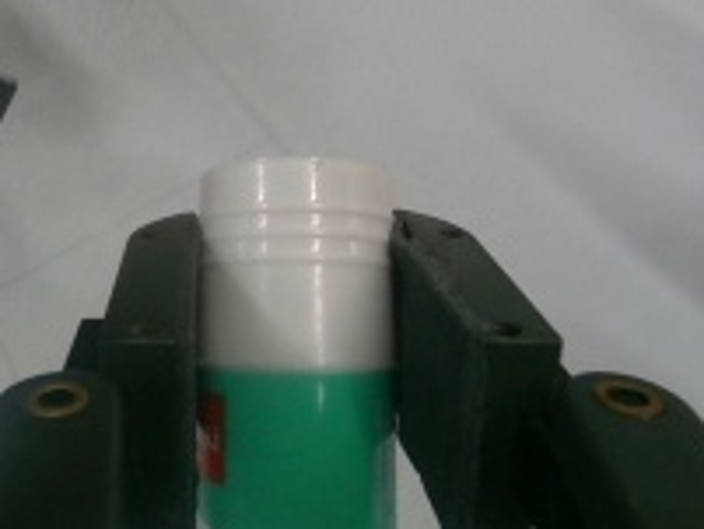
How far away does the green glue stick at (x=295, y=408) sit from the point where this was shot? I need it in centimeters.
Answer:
7.8
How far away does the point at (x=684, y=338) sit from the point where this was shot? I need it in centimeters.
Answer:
18.6
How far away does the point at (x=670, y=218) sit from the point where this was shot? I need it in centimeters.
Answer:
20.3
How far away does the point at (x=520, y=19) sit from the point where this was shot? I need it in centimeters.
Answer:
23.9
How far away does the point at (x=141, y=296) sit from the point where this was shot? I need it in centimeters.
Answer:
7.3
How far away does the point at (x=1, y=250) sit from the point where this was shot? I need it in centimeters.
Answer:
19.7
